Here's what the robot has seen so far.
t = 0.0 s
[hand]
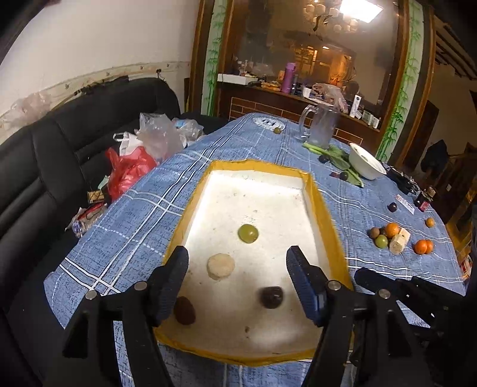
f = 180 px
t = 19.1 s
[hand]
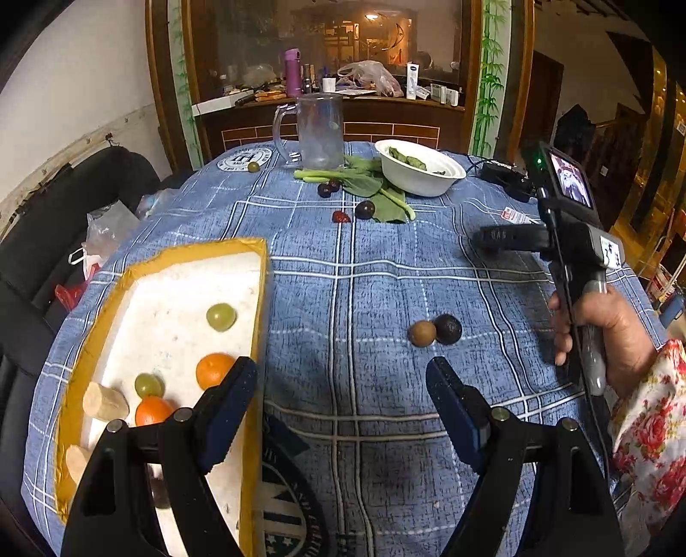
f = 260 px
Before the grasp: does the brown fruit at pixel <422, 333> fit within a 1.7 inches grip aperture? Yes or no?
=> Yes
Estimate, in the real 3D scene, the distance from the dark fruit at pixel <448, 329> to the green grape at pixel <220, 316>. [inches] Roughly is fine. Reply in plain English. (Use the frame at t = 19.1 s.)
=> Best guess: 8 inches.
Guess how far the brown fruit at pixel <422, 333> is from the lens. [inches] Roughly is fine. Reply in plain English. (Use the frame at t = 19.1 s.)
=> Roughly 8 inches.
